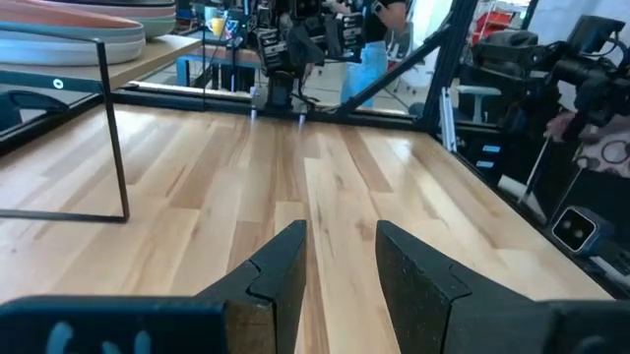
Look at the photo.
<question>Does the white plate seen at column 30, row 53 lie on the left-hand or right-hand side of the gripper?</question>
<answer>Left</answer>
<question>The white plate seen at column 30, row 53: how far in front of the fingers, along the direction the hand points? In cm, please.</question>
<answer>Approximately 19.2 cm</answer>
